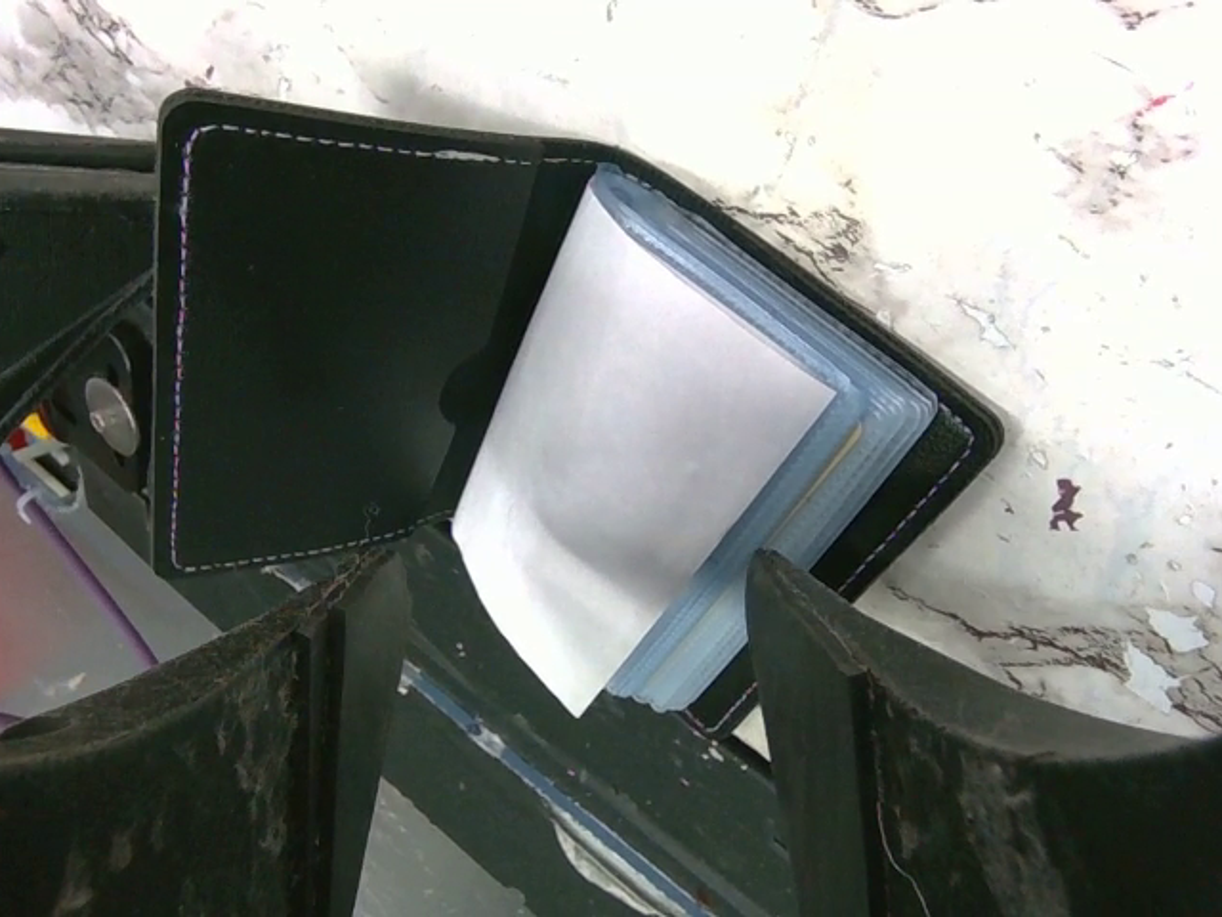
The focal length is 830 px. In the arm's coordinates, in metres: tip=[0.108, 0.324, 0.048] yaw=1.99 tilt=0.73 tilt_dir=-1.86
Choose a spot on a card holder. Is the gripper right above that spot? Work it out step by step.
Card holder: at (363, 230)
Going straight down, the gripper lands at: (605, 544)
Error right in the picture ~ -0.029 m
Error up in the picture ~ 0.059 m
Picture right, in the arm's axes = (cos(yaw), sin(yaw)) = (cos(1.99), sin(1.99)) = (-0.407, 0.913)
Picture up, in the arm's axes = (-sin(yaw), cos(yaw)) = (-0.913, -0.407)
Move = error right * picture right + error up * picture up = -0.029 * (-0.407, 0.913) + 0.059 * (-0.913, -0.407) = (-0.042, -0.050) m
Goal = tip + move = (0.108, 0.324) + (-0.042, -0.050) = (0.066, 0.274) m
Distance to move = sqrt((-0.042)**2 + (-0.050)**2) = 0.065 m
Lined up (within 0.02 m)? 0.065 >= 0.02, so no
